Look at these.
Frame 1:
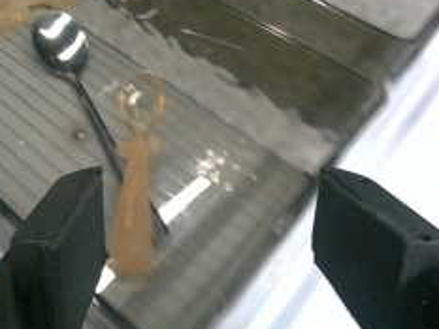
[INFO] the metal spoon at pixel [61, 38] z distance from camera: 10.2 inches.
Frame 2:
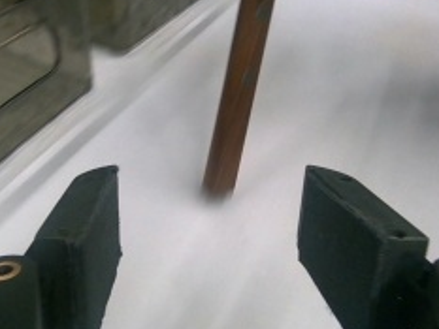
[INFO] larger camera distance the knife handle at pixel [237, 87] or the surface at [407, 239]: The knife handle at pixel [237, 87].
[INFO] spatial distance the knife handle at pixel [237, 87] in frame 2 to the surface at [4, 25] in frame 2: 4.4 inches.
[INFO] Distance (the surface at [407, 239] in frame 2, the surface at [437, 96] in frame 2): 11.0 inches.
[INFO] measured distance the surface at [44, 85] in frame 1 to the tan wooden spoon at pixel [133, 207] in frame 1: 4.6 inches.
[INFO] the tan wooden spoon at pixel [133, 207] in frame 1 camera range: 8.3 inches.
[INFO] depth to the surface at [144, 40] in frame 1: 11.2 inches.
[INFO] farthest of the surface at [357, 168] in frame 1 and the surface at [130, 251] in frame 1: The surface at [357, 168] in frame 1.
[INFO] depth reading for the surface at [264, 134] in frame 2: 10.2 inches.
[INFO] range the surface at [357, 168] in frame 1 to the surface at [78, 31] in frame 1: 7.9 inches.
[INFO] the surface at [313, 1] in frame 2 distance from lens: 16.1 inches.
